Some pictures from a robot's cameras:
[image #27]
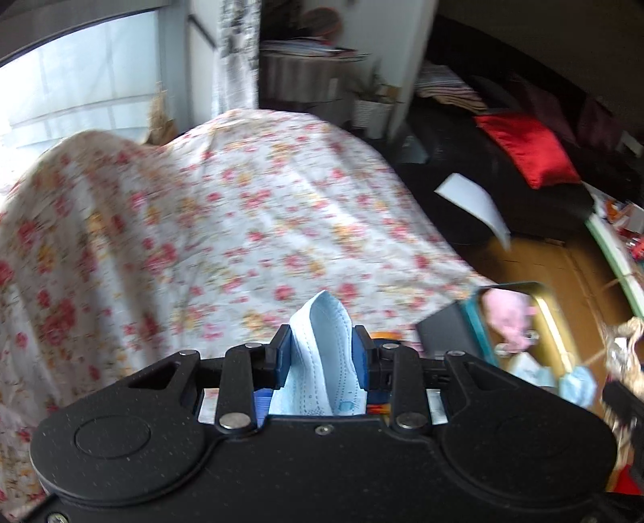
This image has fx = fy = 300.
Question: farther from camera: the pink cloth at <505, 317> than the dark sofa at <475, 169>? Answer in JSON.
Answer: {"value": false}

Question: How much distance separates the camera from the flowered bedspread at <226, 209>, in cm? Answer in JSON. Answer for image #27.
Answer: {"value_cm": 46.5}

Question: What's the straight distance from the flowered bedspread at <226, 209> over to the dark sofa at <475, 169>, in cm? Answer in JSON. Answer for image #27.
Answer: {"value_cm": 81.9}

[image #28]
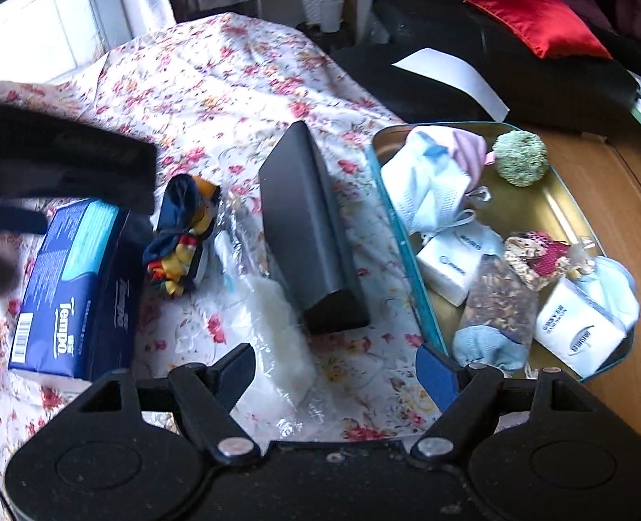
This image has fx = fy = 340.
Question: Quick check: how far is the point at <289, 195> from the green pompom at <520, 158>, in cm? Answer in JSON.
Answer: {"value_cm": 23.3}

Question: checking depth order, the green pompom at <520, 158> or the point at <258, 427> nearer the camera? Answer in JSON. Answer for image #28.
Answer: {"value": "point at <258, 427>"}

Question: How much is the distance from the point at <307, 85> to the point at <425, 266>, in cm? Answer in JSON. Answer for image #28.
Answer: {"value_cm": 30.8}

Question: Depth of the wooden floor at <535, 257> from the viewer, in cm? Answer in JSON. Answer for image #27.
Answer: {"value_cm": 110.5}

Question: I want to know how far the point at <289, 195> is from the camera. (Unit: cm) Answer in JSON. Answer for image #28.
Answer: {"value_cm": 23.8}

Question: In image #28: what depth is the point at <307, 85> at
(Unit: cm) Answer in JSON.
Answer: {"value_cm": 41.5}

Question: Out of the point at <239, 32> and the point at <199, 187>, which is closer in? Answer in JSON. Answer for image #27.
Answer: {"value": "point at <199, 187>"}

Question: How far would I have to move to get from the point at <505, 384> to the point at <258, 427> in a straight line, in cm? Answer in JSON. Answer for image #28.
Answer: {"value_cm": 16.1}

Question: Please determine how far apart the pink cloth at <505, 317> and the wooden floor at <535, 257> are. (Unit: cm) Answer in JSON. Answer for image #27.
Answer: {"value_cm": 99.6}

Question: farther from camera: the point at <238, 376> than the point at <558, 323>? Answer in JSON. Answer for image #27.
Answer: {"value": false}

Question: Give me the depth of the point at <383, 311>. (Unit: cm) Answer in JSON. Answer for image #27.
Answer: {"value_cm": 38.3}

